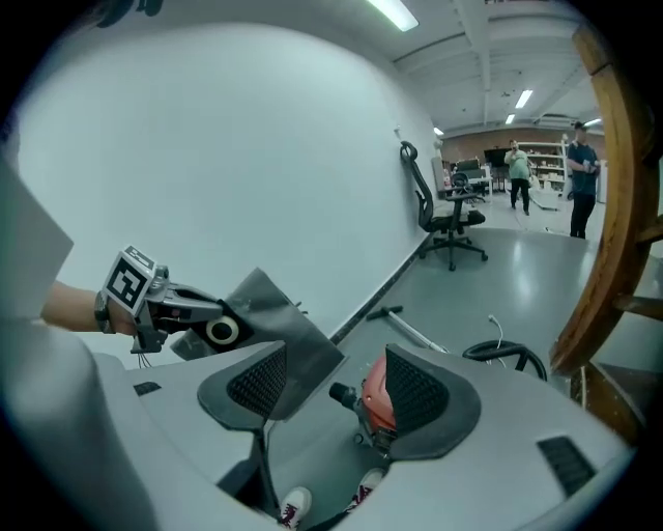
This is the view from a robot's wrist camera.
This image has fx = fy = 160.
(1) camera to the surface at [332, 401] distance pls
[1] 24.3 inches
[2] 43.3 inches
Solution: [1]
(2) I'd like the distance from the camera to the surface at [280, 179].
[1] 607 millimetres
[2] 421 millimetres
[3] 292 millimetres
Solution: [1]
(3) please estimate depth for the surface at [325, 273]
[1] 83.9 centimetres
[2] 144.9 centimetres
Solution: [1]
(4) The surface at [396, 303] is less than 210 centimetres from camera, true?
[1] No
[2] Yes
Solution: [2]
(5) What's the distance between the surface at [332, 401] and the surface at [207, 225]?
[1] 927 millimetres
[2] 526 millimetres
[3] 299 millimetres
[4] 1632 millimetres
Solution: [1]
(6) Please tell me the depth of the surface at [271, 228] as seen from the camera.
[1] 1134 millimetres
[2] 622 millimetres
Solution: [2]
